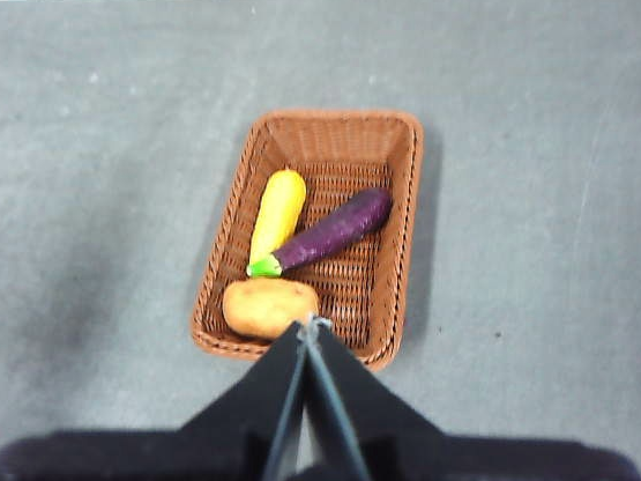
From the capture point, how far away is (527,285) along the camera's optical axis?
0.519 m

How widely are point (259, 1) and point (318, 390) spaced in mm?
816

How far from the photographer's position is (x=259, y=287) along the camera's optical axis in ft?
1.583

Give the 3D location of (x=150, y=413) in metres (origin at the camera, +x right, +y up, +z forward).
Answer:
(-0.166, -0.169, 0.512)

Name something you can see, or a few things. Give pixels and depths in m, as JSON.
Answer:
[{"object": "basket", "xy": [402, 245], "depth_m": 0.491}, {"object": "potato", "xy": [269, 306], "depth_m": 0.473}]

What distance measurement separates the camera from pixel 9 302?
0.601m

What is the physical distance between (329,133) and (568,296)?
300 millimetres

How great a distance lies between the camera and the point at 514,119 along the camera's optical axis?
24.39 inches

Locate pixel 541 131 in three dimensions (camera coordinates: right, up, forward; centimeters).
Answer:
(25.4, 12.6, 60.5)

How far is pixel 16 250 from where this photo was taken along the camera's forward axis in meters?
0.636

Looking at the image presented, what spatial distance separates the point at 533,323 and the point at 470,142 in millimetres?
225

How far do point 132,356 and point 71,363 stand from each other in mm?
68

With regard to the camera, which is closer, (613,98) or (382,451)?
(382,451)

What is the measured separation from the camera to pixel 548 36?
675 mm

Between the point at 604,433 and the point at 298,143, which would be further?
the point at 298,143

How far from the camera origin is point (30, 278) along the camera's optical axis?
612mm

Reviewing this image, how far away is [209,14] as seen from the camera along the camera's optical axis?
0.810 metres

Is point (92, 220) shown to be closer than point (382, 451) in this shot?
No
